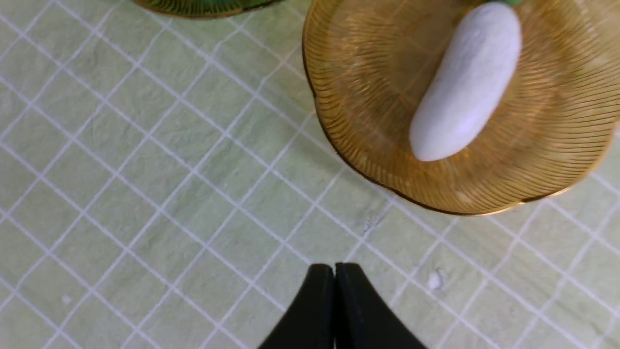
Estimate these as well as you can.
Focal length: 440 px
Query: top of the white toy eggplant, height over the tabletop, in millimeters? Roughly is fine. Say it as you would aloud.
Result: fifty-seven millimetres
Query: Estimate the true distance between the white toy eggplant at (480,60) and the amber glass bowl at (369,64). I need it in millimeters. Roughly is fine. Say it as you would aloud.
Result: ninety-one millimetres
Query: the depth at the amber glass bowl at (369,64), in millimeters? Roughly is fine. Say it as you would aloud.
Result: three hundred sixty-six millimetres
